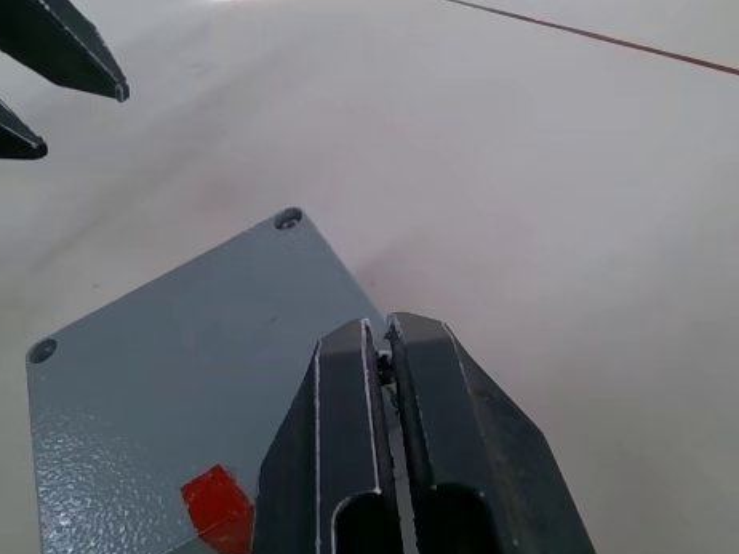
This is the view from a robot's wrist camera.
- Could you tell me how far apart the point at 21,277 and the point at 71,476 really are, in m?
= 0.154
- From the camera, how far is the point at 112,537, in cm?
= 10.3
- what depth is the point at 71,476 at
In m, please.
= 0.114
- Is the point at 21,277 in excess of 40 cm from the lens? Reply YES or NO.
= NO.
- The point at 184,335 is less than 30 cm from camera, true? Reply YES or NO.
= YES.
